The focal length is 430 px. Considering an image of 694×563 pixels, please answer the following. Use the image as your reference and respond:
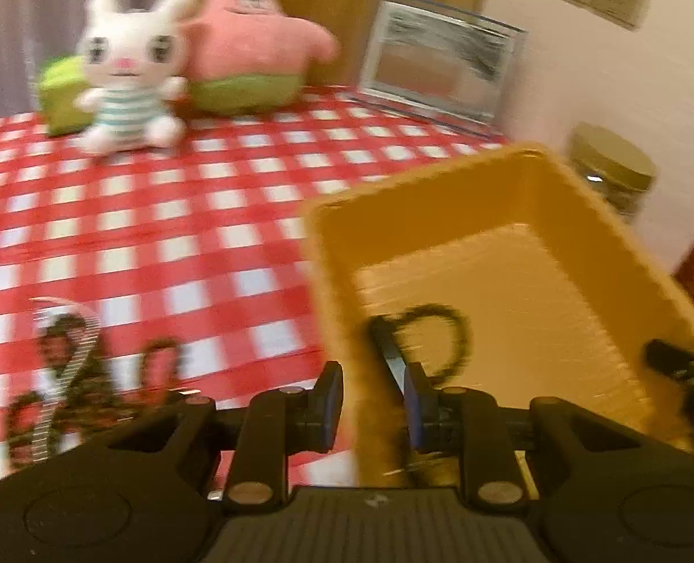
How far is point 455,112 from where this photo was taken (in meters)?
0.548

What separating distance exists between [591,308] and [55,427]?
14.44 inches

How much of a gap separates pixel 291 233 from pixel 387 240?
0.084 m

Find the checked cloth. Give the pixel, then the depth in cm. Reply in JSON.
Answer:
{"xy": [118, 226], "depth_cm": 33.4}

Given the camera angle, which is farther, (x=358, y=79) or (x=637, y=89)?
(x=358, y=79)

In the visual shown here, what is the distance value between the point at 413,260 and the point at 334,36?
40.5 cm

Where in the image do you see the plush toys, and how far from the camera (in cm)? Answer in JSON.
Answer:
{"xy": [127, 72], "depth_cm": 34.7}

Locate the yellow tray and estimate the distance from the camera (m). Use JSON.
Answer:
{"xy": [604, 226], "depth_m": 0.247}

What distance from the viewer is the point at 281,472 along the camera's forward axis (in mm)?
68

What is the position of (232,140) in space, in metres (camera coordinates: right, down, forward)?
(-0.132, -0.159, 0.456)

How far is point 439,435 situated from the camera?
94mm

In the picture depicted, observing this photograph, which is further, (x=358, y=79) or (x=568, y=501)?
(x=358, y=79)

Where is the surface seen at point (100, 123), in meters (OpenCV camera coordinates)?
(-0.265, -0.164, 0.375)

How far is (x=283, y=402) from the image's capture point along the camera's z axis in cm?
9.4

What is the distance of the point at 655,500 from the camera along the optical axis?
4.7cm

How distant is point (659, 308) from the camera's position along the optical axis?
0.204 meters

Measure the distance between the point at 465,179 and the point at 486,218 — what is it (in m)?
0.043

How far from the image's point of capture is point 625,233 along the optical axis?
233mm

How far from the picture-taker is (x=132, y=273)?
0.303 meters
